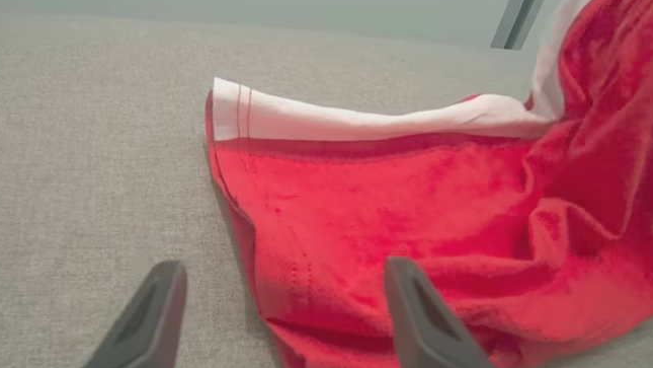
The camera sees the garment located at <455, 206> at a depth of 9.0 in.
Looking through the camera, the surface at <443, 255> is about 8.0 in away.
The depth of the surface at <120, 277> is 7.1 in.
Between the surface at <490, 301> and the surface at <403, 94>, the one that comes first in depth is the surface at <490, 301>.
